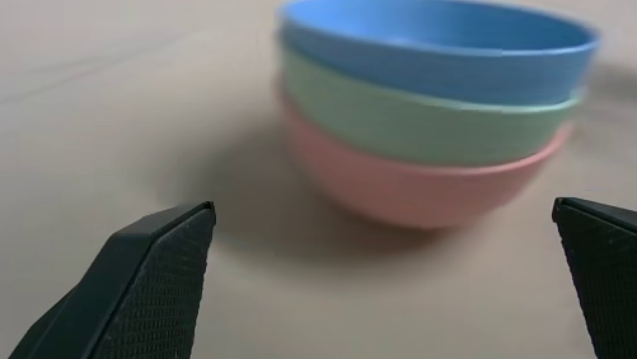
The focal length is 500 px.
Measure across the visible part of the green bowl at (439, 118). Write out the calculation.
Actual span ≈ 10.8 cm
Edge pixels: (287, 93), (553, 137)
Span in the image = √((553 − 287)² + (137 − 93)²) = 270 px
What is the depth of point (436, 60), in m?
0.17
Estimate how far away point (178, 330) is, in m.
0.08
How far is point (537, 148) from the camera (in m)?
0.19
